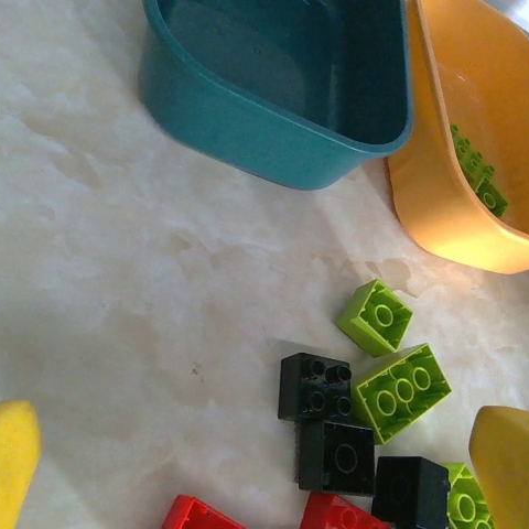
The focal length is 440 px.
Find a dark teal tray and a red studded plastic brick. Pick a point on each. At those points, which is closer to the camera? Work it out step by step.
Dark teal tray: at (289, 90), depth ~ 31.3 cm
Red studded plastic brick: at (328, 511), depth ~ 19.6 cm
Compare the depths: 19.6 < 31.3
Closer to the camera: red studded plastic brick
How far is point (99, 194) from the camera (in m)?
0.22
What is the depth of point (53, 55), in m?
0.24
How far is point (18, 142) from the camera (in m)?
0.21
